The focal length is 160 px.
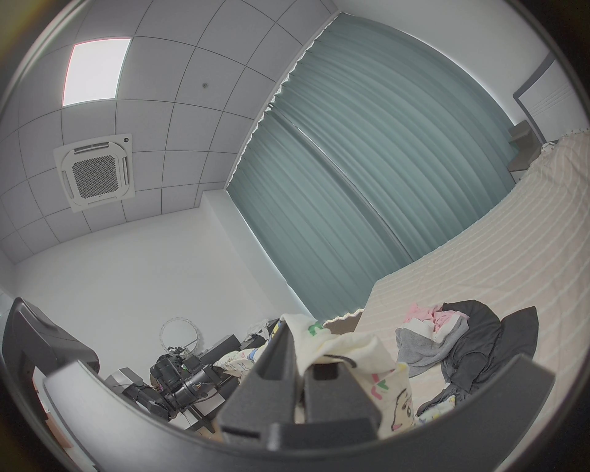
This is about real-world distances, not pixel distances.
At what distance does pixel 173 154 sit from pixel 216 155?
0.637 meters

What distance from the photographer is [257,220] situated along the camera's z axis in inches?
97.40

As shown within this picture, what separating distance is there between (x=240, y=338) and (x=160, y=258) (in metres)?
1.586

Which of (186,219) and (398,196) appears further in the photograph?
(186,219)

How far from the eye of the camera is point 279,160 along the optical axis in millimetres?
1949

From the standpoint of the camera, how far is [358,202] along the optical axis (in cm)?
151.9

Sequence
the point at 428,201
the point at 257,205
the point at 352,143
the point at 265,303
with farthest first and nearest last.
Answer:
1. the point at 257,205
2. the point at 265,303
3. the point at 352,143
4. the point at 428,201

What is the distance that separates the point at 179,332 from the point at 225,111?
275.3cm

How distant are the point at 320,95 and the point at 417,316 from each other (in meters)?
2.094

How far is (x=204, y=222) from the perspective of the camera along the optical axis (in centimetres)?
259.8

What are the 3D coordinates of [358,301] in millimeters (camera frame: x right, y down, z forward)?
(810, 834, 1848)

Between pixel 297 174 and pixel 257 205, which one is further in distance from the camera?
pixel 257 205

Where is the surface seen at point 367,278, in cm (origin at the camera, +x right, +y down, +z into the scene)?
(83.7, 49.0, 169.3)

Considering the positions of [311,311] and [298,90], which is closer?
[298,90]

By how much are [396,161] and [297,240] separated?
1.465 meters

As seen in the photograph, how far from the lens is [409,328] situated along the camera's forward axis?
0.416 metres

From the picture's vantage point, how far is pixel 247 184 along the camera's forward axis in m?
2.414

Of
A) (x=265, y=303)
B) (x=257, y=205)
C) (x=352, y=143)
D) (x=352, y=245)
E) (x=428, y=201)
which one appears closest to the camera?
(x=428, y=201)

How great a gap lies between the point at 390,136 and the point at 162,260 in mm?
3094

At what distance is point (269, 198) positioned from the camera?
222.4 cm

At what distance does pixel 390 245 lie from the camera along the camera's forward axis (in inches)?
56.45

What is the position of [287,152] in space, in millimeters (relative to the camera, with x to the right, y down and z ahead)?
(-92, -1036, 1850)

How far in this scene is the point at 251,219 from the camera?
257.1 cm
